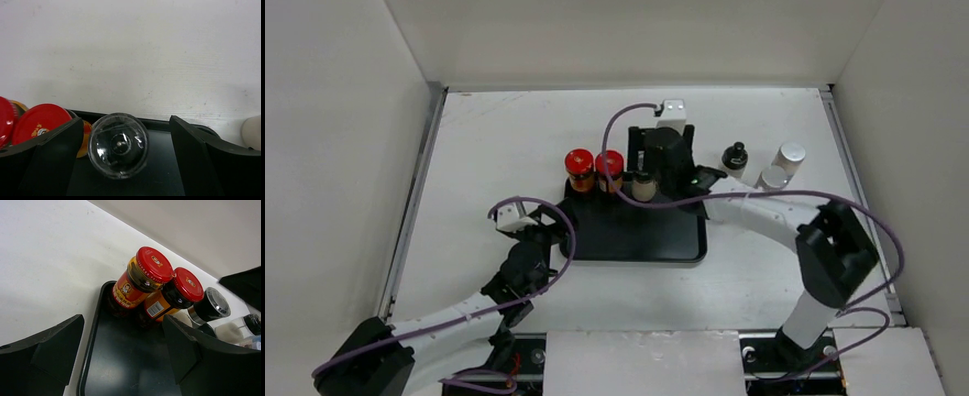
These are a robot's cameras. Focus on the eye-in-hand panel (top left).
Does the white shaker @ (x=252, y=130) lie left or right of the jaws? Right.
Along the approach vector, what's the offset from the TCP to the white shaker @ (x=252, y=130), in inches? ~1.4 inches.
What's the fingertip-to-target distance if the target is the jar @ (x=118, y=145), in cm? ~2.7 centimetres.
